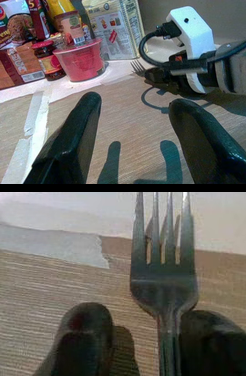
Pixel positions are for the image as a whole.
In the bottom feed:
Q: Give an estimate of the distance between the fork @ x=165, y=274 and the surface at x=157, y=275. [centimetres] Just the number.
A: 0.3
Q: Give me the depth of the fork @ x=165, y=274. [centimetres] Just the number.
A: 14.4
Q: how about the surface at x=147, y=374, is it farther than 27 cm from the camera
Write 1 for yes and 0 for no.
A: 0
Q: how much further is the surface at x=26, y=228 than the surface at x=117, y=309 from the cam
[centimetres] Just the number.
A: 4.3
